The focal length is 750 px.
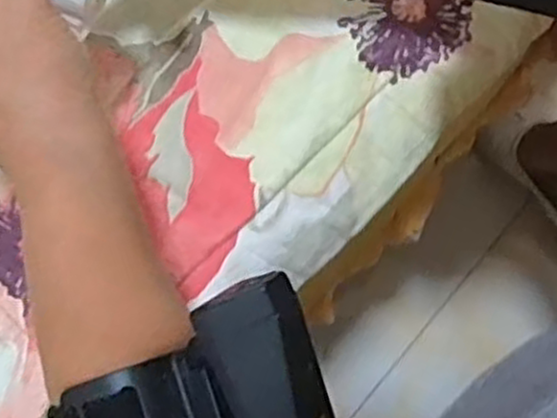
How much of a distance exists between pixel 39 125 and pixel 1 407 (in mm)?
178

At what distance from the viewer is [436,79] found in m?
0.412

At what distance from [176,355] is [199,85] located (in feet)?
0.600

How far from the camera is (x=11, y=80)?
264mm

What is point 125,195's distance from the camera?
0.277 m

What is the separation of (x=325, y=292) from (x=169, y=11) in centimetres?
25.0

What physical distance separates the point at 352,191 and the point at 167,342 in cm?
17.5

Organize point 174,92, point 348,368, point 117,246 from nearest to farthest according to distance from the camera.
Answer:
point 117,246
point 174,92
point 348,368

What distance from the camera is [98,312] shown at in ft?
0.868

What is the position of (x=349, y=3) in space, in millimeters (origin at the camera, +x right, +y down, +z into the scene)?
(40, -115, 411)

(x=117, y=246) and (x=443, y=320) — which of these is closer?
(x=117, y=246)

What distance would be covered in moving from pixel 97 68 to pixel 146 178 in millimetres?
70

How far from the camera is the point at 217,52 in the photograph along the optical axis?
41.1cm

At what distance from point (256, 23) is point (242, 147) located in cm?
7.0

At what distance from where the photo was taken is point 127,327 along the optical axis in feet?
0.868

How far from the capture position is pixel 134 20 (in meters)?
0.415

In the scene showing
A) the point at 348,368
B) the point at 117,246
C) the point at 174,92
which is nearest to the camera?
the point at 117,246

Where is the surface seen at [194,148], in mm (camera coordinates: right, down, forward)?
(-46, -33, 403)

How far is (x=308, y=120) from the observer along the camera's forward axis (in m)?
0.405

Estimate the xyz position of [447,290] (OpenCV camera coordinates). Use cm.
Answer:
(18.6, 8.9, 83.5)

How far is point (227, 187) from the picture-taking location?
0.400m
